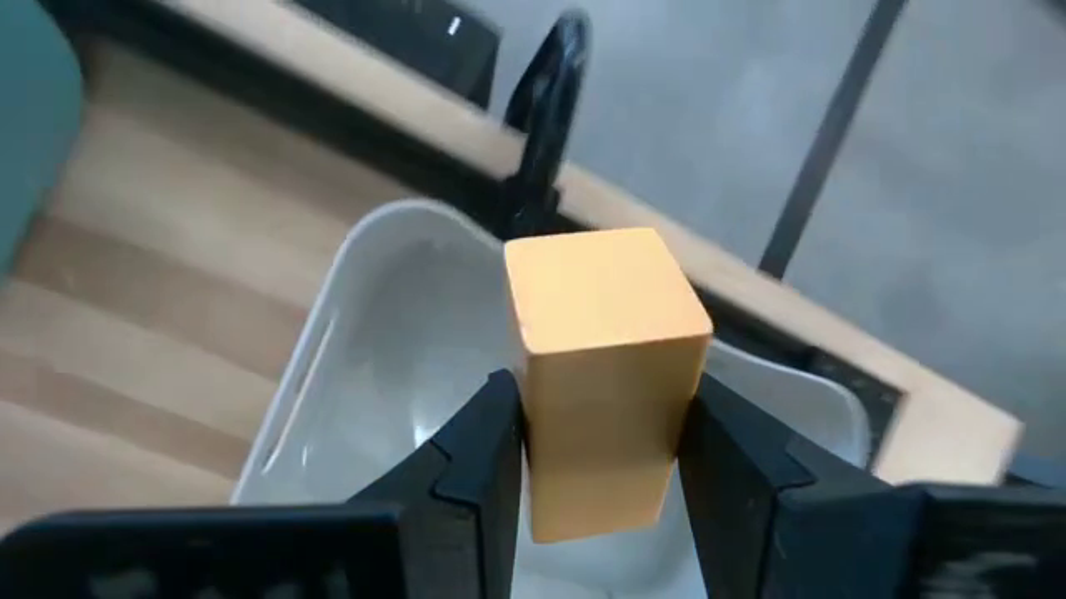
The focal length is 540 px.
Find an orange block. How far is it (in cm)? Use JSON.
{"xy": [603, 375], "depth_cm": 8.2}
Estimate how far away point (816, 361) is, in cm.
26.7
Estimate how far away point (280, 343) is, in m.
0.230
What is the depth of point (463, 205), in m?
0.229
